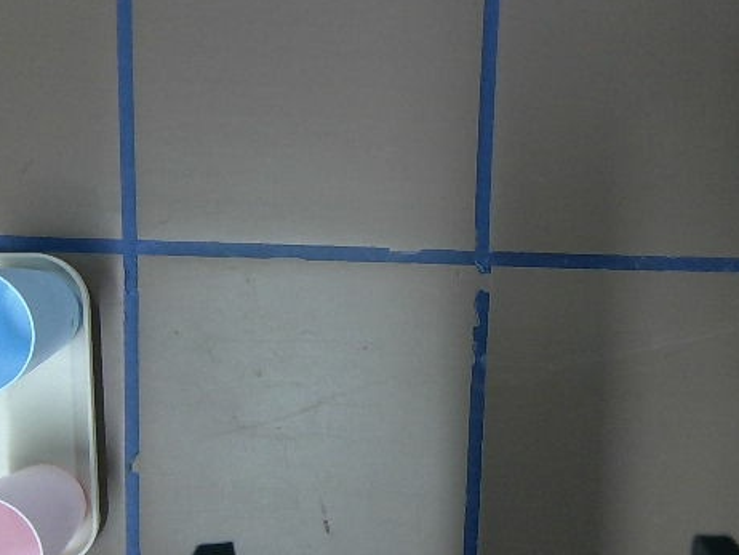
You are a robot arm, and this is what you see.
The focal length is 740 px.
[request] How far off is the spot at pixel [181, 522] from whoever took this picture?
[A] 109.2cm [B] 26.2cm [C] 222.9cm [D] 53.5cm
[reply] [D] 53.5cm
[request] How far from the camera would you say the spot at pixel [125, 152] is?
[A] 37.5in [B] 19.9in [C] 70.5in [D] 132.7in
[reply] [B] 19.9in
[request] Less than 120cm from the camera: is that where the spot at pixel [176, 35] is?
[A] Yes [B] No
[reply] [A] Yes
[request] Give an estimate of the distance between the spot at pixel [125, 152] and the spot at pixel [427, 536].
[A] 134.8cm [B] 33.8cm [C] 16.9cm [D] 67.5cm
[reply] [B] 33.8cm
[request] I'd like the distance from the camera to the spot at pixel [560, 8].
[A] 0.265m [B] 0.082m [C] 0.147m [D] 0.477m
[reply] [D] 0.477m
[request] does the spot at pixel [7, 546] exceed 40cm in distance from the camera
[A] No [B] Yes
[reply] [B] Yes
